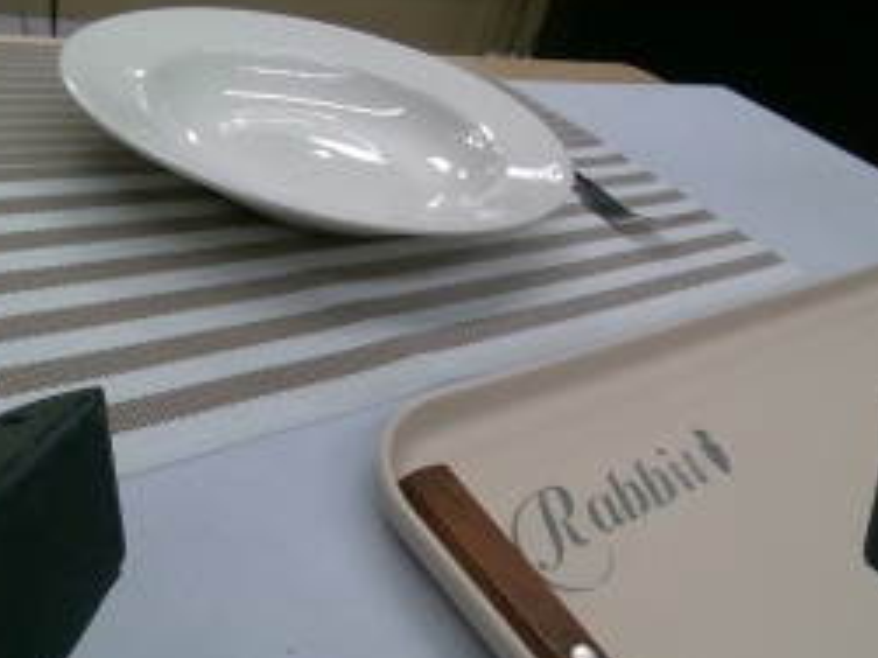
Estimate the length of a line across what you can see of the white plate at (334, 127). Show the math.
True size ≈ 20.3 cm
Edge pixels: (60, 60), (569, 187)
Apparent size = sqrt((569 - 60)^2 + (187 - 60)^2) = 525 px
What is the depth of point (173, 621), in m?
0.163
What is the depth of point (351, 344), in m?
0.253
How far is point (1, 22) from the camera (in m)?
1.350
